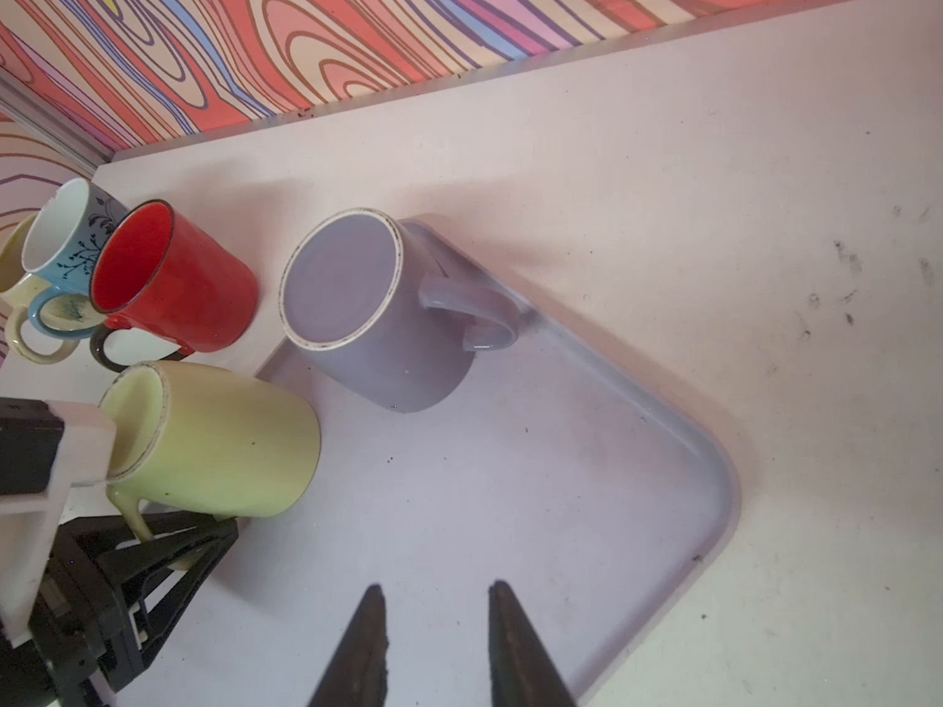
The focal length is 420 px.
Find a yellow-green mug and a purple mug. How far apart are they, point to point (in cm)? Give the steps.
Yellow-green mug: at (225, 448), depth ≈ 22.1 cm
Purple mug: at (367, 305), depth ≈ 19.3 cm
Offset in the image plane ≈ 10.3 cm
Depth offset = 22.1 − 19.3 = 2.8 cm
Distance = √(offset in the image plane² + depth offset²) = √(10.3² + 2.8²) = 10.7 cm
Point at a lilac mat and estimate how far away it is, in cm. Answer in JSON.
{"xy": [502, 488], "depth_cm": 22.6}
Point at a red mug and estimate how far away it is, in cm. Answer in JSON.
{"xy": [181, 287], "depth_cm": 29.8}
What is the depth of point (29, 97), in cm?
55.5
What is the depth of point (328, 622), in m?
0.24
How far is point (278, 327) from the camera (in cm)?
34.2
